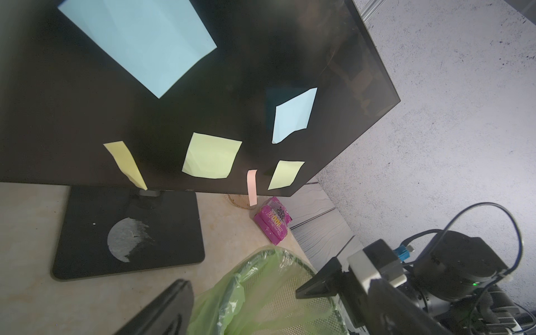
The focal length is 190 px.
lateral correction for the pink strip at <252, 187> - left
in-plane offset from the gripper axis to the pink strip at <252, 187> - left by 4.2cm; down by 11.6cm
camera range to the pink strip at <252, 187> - 39.7cm
